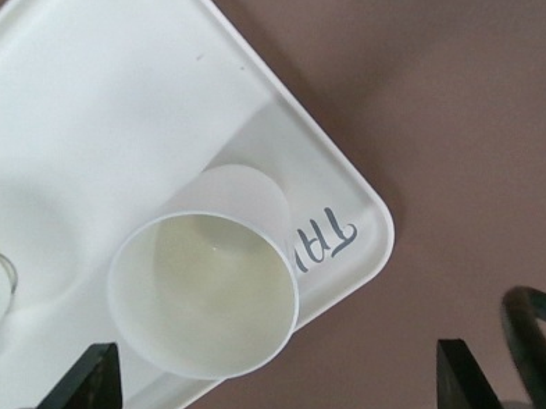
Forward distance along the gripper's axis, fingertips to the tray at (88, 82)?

0.115 metres.

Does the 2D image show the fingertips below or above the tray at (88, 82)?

In the 2D image, the fingertips are below the tray at (88, 82).

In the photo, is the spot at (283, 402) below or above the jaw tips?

In the photo, the spot at (283, 402) is below the jaw tips.

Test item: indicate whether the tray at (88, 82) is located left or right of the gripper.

Hmm, left.

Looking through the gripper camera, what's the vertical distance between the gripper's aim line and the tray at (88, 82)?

0.082 metres up relative to the gripper axis.

